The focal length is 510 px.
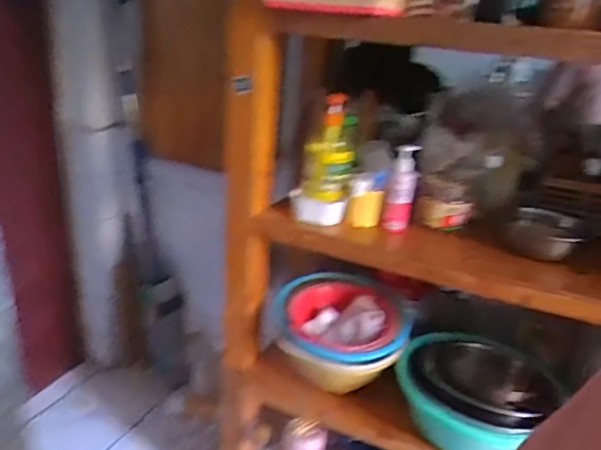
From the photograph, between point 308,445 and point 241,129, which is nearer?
point 241,129

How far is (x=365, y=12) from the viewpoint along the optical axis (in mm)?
766

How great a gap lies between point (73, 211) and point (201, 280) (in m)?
0.455

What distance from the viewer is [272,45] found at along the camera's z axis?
831 millimetres

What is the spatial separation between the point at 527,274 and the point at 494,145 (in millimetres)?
267

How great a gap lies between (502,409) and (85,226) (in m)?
1.297

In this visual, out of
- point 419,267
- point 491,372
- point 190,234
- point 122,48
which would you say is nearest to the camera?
point 419,267

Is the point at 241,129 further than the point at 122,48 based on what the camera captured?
No

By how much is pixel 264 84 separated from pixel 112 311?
1.145m

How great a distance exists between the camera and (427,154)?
1002mm

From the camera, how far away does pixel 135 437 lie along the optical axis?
149.5 centimetres

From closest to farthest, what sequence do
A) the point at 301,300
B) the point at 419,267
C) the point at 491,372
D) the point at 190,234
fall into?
the point at 419,267
the point at 491,372
the point at 301,300
the point at 190,234

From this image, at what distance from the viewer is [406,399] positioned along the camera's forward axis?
102.6 centimetres

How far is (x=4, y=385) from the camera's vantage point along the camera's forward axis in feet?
0.818

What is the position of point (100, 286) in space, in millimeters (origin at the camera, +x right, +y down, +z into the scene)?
(-667, 204, 1684)

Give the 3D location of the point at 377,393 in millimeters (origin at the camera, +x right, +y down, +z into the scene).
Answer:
(162, 352, 1055)

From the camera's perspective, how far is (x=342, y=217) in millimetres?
1014

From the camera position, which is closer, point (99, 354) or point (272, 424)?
point (272, 424)

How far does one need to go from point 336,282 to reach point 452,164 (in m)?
0.380

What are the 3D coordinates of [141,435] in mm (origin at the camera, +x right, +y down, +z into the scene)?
(-476, 632, 1515)

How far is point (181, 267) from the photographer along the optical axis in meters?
1.668

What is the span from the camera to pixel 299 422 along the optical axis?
1170 mm

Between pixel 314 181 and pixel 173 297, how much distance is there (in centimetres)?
81.8
